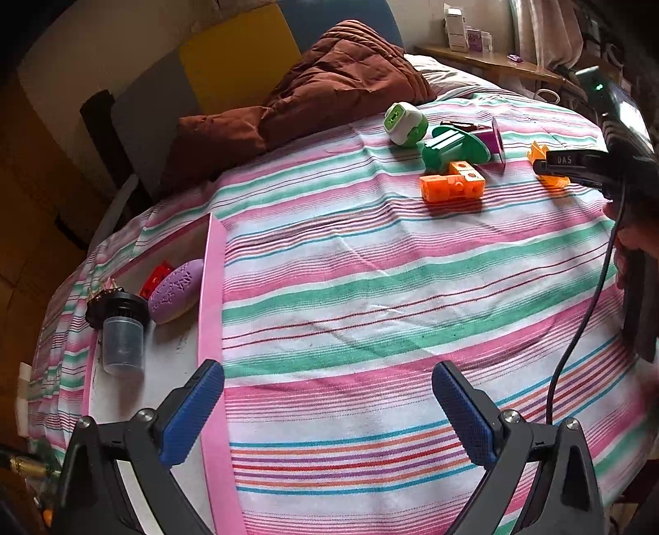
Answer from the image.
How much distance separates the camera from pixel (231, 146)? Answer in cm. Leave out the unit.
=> 30.0
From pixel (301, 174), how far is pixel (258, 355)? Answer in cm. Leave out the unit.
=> 21.0
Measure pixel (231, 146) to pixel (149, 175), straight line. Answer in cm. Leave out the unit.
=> 77.5
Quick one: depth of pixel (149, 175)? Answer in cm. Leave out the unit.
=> 75.5
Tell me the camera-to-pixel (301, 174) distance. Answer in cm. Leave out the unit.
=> 27.4
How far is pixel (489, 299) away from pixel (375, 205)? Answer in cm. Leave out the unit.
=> 12.7
